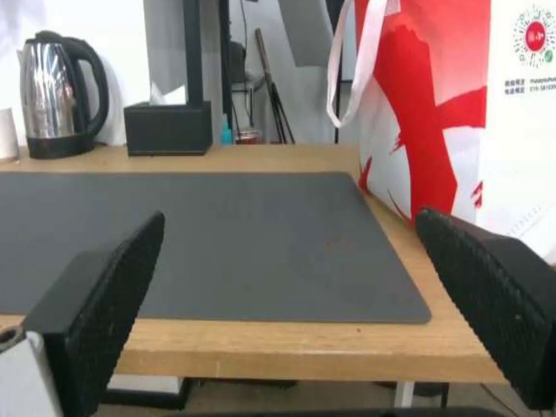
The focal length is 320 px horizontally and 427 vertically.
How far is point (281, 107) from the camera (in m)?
3.388
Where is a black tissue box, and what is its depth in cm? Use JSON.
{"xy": [159, 130], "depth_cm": 79.1}
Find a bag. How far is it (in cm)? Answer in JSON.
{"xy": [461, 99], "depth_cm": 31.6}
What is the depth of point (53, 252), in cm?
40.0
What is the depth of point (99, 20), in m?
0.843
